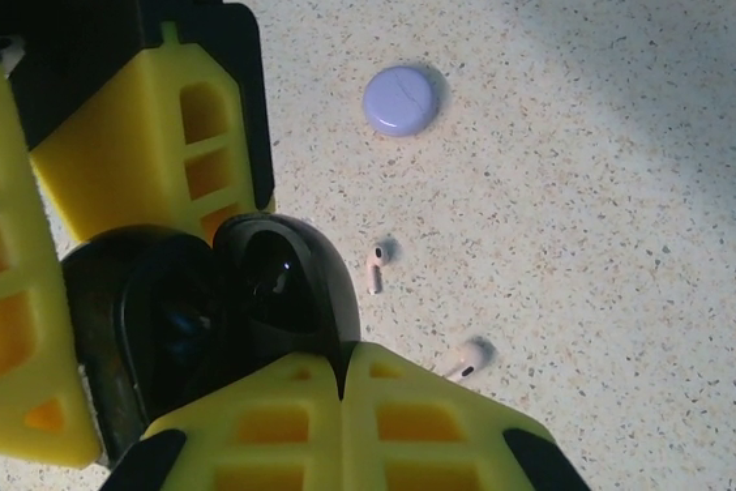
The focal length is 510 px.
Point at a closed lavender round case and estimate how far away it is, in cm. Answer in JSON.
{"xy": [402, 101], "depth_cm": 33.6}
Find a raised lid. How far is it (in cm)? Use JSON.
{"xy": [296, 280], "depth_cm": 8.2}
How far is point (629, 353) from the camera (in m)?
0.285
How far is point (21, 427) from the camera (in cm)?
6.9
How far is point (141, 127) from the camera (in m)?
0.089
